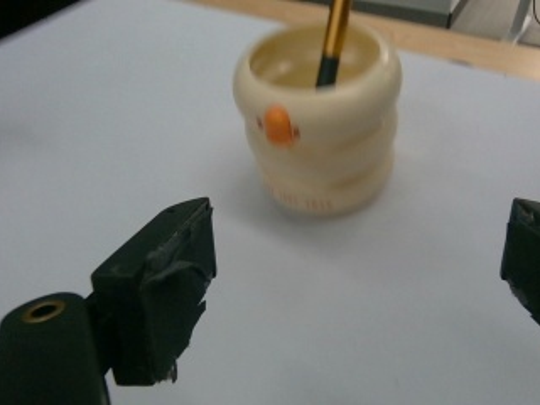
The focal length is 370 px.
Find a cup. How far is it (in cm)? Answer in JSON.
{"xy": [321, 137], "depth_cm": 19.7}
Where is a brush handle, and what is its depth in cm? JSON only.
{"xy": [333, 41], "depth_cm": 22.1}
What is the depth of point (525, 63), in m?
0.393
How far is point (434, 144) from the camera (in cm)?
30.1
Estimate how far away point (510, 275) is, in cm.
9.0
